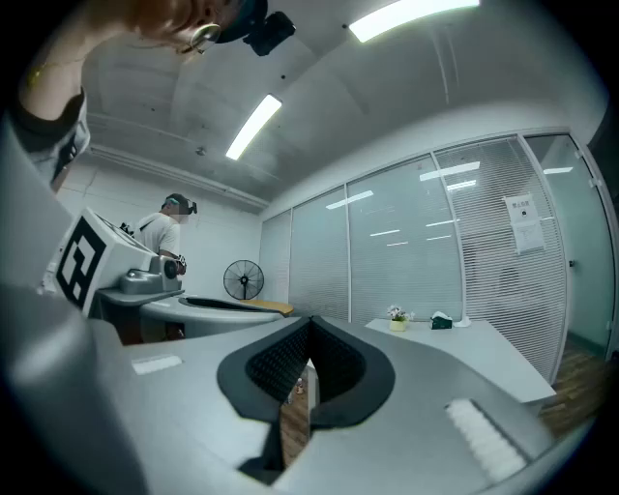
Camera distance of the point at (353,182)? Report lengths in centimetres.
168
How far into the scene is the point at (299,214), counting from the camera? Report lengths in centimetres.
230
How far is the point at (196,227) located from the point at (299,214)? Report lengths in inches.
80
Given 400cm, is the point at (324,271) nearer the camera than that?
Yep
